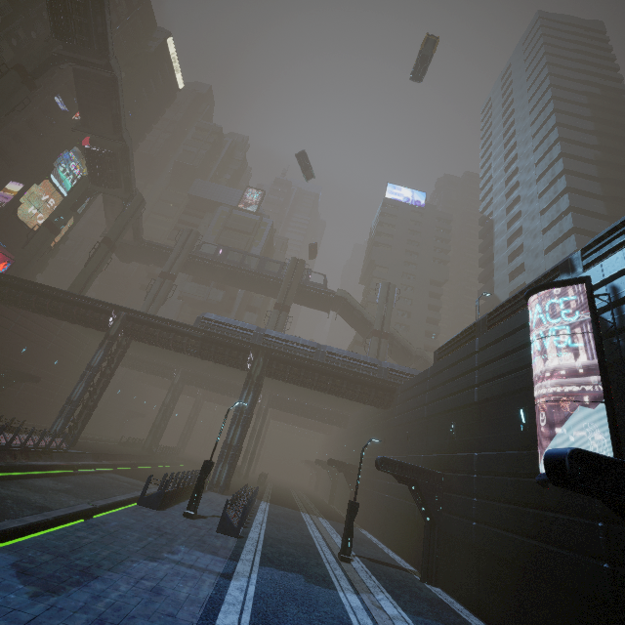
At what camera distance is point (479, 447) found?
14.8 meters

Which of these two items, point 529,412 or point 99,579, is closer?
point 99,579

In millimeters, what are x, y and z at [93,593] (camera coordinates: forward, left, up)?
(6531, 4582, -5868)

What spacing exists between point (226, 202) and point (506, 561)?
241 ft

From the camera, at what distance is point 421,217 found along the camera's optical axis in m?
72.8

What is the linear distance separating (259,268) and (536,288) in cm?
3997

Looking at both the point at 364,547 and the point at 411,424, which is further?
the point at 411,424

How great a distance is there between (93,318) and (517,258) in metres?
48.7

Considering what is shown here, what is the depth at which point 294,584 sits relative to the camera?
33.2 feet

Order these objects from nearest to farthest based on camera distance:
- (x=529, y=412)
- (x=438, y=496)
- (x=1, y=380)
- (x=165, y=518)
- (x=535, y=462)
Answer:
(x=535, y=462)
(x=529, y=412)
(x=165, y=518)
(x=438, y=496)
(x=1, y=380)

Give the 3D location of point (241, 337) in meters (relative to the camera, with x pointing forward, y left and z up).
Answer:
(29.06, 6.58, -2.32)

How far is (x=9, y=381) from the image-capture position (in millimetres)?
32688

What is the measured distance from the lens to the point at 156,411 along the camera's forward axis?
7425 centimetres

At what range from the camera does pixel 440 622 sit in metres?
10.4

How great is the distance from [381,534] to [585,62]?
7109 cm

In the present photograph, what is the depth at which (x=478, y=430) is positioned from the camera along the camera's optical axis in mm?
15250

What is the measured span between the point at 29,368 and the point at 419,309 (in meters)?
60.4

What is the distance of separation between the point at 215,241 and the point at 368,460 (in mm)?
49763

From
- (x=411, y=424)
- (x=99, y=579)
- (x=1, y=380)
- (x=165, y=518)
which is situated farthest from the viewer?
(x=1, y=380)

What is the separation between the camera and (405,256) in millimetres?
67438

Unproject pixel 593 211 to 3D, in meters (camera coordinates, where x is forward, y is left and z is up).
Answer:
(33.47, -30.07, 10.83)

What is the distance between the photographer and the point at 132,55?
180 feet

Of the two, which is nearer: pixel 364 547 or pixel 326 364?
pixel 364 547
